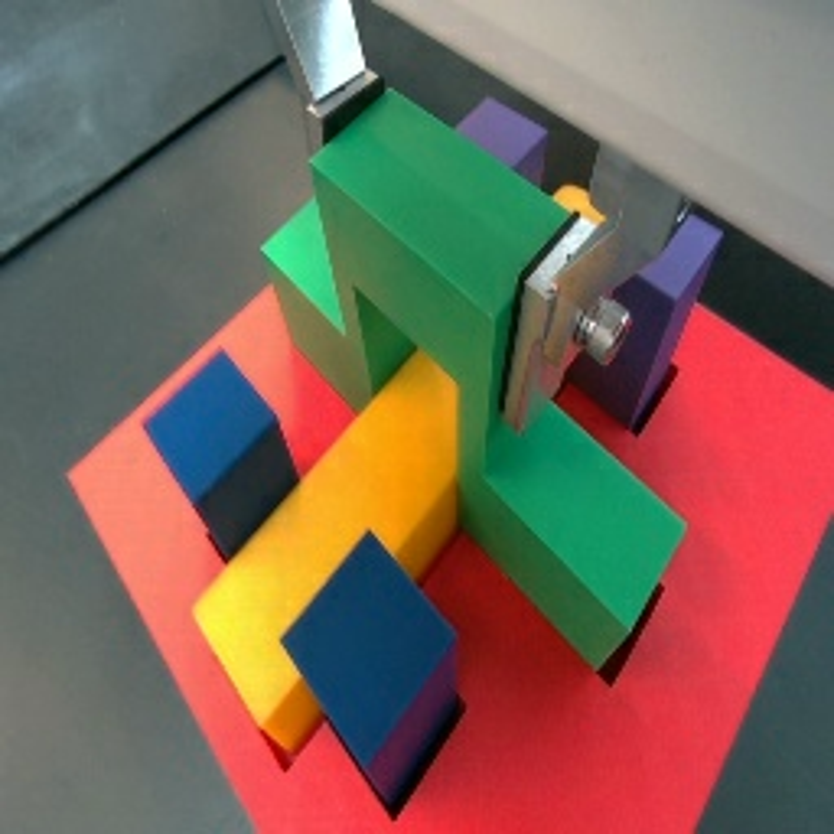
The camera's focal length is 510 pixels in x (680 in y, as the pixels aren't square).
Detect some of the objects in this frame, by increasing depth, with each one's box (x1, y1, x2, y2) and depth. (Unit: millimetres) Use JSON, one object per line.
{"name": "blue block", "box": [283, 534, 459, 811], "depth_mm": 117}
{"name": "blue block", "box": [147, 352, 296, 557], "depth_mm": 147}
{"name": "purple block", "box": [567, 215, 723, 430], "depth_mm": 160}
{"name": "yellow block", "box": [195, 352, 456, 753], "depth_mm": 167}
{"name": "red board", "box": [68, 290, 834, 834], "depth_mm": 193}
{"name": "purple block", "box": [456, 98, 547, 186], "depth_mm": 195}
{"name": "yellow block", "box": [554, 186, 606, 225], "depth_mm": 216}

